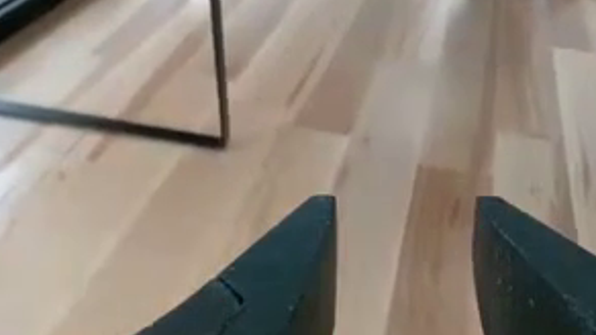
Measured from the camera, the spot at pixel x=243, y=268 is 0.079 m away.
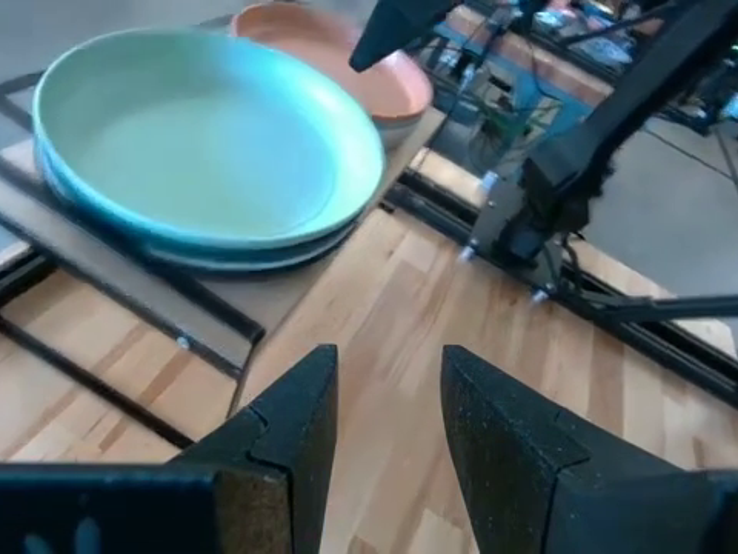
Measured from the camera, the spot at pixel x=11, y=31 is 2.068 m away.
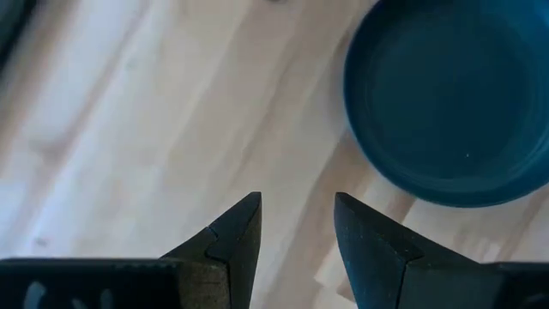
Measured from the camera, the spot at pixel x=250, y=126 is 0.267 m away.
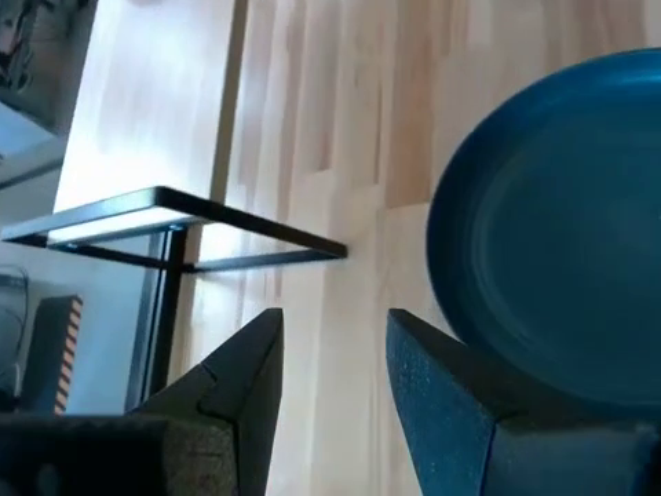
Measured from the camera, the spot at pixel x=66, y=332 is 2.227 m away.
